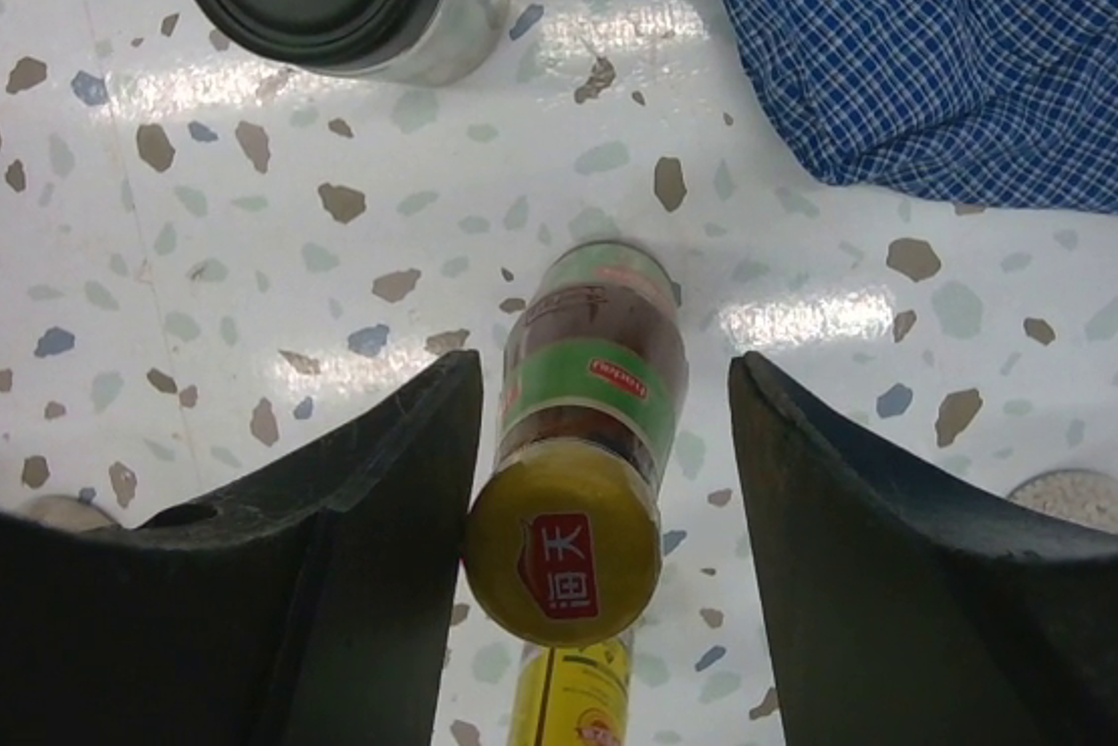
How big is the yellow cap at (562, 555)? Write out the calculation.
Actual span ≈ 3.4 cm
Edges: (562, 438), (562, 646)
Apparent span = 646 - 438 = 208 px
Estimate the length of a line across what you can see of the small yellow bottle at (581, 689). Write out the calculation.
Actual span ≈ 3.8 cm
Edges: (518, 689), (627, 689)
Apparent span = 627 - 518 = 109 px
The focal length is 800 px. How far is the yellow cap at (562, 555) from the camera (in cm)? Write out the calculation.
Depth = focal length · actual span / apparent span = 800 · 3.4 / 208 = 13.1 cm
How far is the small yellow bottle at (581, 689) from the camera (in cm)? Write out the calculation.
Depth = focal length · actual span / apparent span = 800 · 3.8 / 109 = 27.9 cm
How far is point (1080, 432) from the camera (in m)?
0.315
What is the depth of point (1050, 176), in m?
0.280
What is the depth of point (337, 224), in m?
0.314
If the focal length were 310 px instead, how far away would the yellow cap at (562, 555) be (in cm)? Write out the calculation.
Depth = focal length · actual span / apparent span = 310 · 3.4 / 208 = 5.1 cm
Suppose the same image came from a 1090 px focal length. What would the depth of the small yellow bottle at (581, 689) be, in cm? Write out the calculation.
Depth = focal length · actual span / apparent span = 1090 · 3.8 / 109 = 38.0 cm
